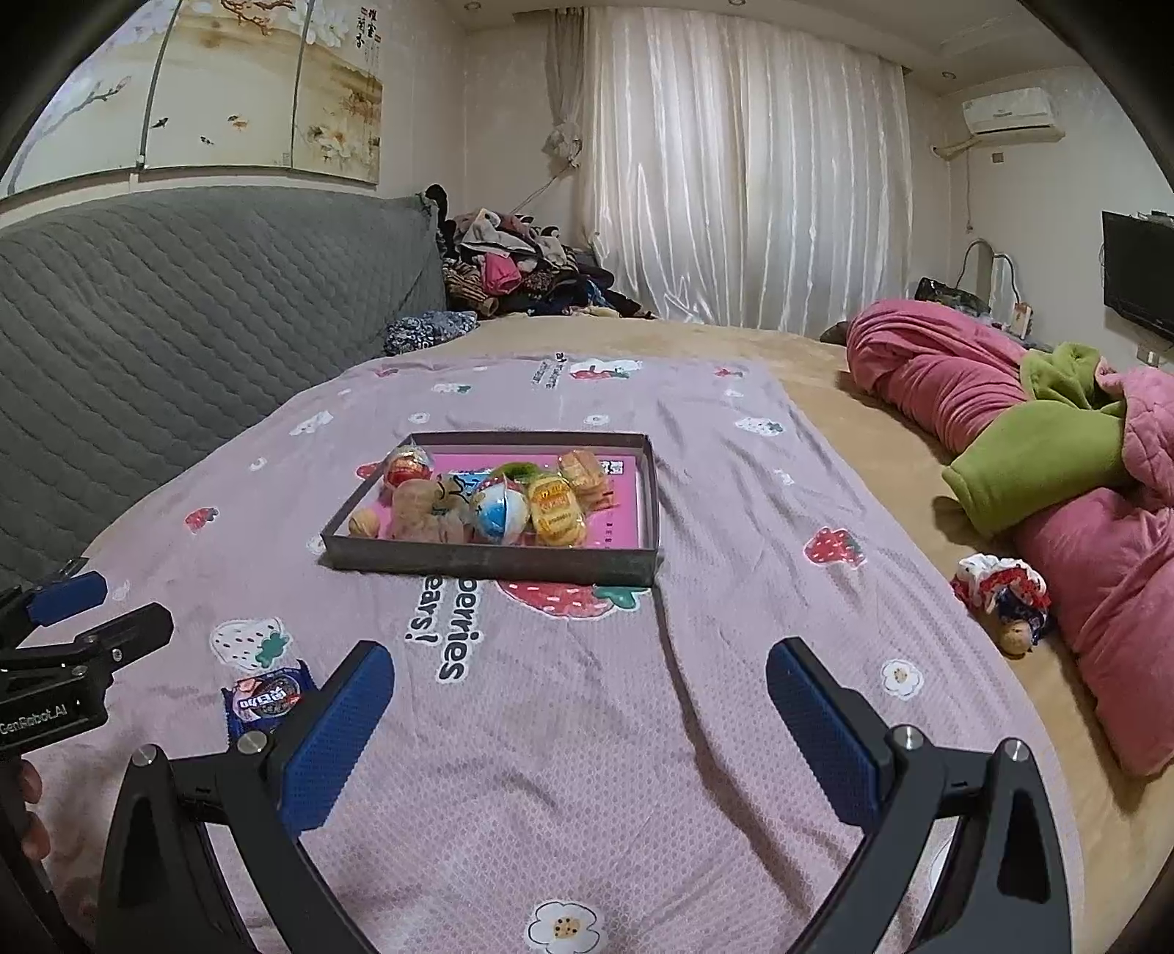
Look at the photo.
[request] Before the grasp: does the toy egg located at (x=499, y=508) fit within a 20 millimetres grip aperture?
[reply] No
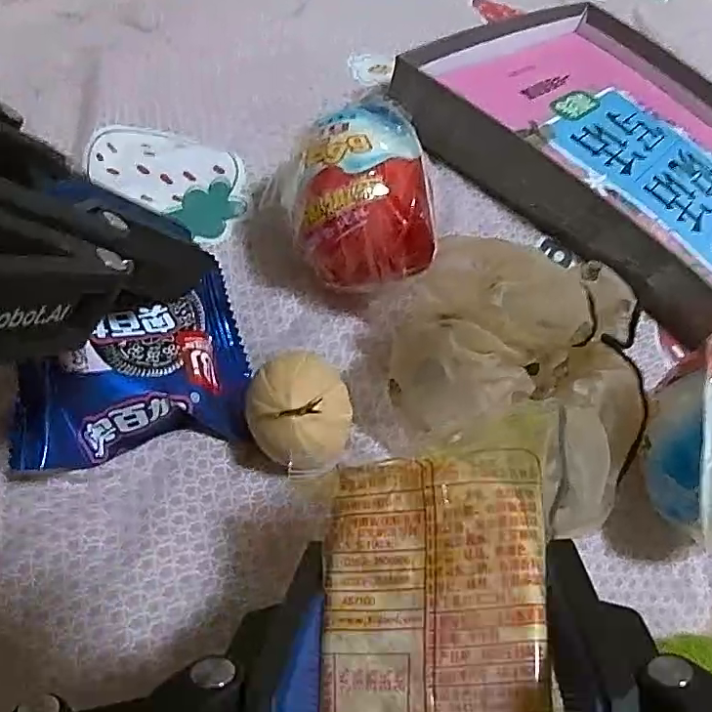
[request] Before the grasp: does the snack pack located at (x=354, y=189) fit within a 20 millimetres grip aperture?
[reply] No
